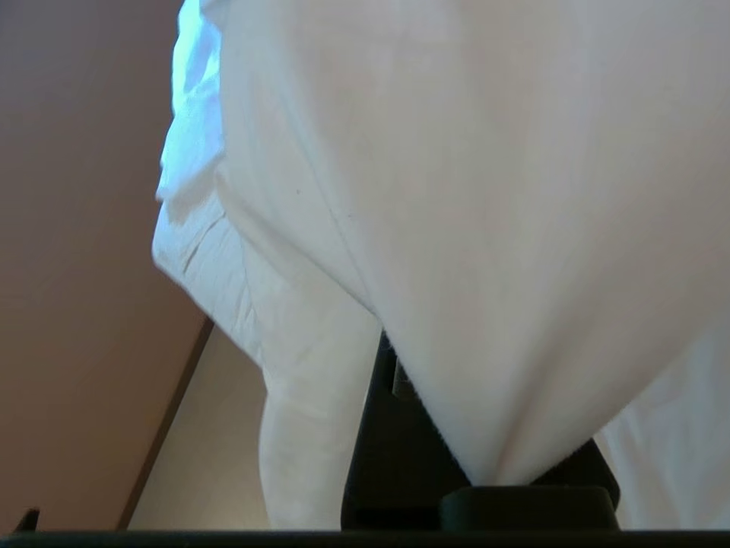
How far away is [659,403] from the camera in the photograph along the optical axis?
11.51 inches

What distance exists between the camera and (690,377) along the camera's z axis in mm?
283

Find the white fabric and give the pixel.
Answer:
[503, 251]

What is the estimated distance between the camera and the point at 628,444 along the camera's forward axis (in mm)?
300

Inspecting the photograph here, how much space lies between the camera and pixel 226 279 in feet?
2.61
